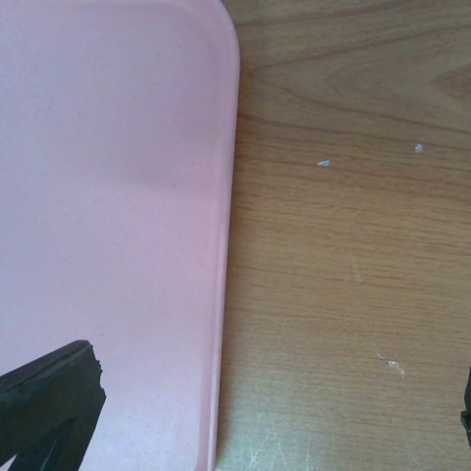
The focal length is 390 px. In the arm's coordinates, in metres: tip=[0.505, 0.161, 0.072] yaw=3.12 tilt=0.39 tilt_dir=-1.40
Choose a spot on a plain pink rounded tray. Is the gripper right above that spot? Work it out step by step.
Plain pink rounded tray: at (101, 110)
Where the gripper would land: (298, 310)
Offset right in the picture ≈ -0.079 m
Offset up in the picture ≈ 0.079 m
Picture right, in the arm's axes = (cos(yaw), sin(yaw)) = (cos(3.12), sin(3.12)) = (-1.000, 0.022)
Picture up, in the arm's axes = (-sin(yaw), cos(yaw)) = (-0.022, -1.000)
Move = offset right * picture right + offset up * picture up = -0.079 * (-1.000, 0.022) + 0.079 * (-0.022, -1.000) = (0.077, -0.081) m
Target = tip + move = (0.505, 0.161) + (0.077, -0.081) = (0.582, 0.080) m
Length of the move = sqrt(0.077^2 + (-0.081)^2) = 0.112 m
Lined up (within 0.02 m)? 0.112 >= 0.02, so no
